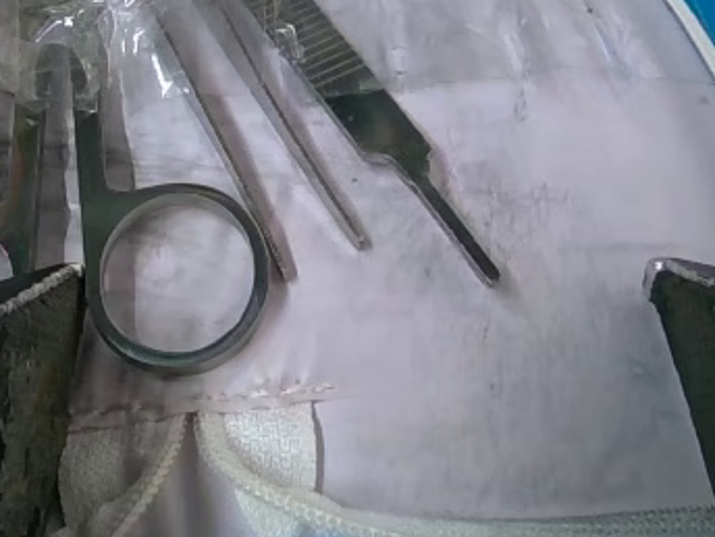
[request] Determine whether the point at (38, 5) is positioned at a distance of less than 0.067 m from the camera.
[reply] no
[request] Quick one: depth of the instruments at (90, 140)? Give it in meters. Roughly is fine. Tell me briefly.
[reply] In this image, the depth of the instruments at (90, 140) is roughly 0.10 m.
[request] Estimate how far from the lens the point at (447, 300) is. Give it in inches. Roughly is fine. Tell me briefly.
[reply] The point at (447, 300) is at a depth of 4 in.
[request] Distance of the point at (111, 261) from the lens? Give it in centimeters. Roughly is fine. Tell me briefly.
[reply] The estimated depth of the point at (111, 261) from the camera is 9 cm.
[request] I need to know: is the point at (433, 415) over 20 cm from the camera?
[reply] no
